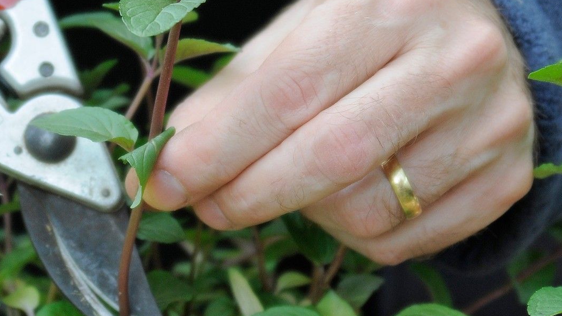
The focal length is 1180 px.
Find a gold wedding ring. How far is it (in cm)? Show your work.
Position in the image: (401, 188)
Edge pixels: (388, 158), (414, 215)
Size in the image = √((414 - 388)² + (215 - 158)²) = 63 px
Actual size ≈ 2.0 cm
Distance = focal length · actual size / size in the image = 1180 · 2.0 / 63 = 37.5 cm
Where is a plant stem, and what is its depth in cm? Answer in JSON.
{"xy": [159, 102], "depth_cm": 34.0}
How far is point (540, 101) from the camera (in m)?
0.410
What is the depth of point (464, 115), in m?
0.383
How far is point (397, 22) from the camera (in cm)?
37.2
